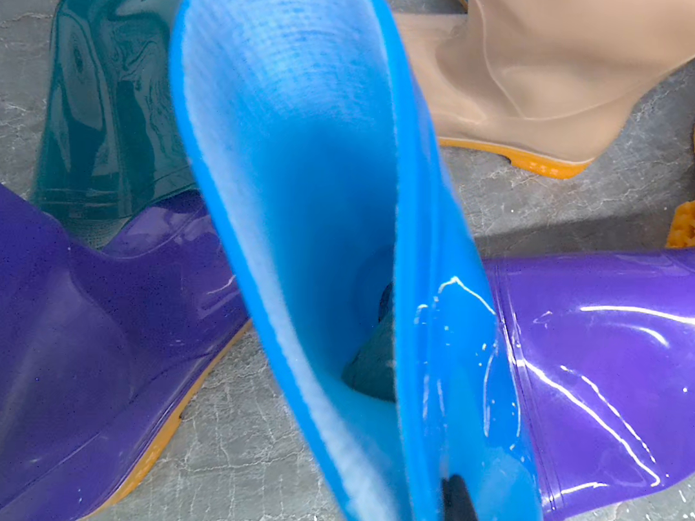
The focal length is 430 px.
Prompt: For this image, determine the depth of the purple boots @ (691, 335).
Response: 9.2 inches

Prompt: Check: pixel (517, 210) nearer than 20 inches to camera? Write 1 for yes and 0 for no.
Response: 1

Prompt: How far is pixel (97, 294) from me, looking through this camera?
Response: 8.9 inches

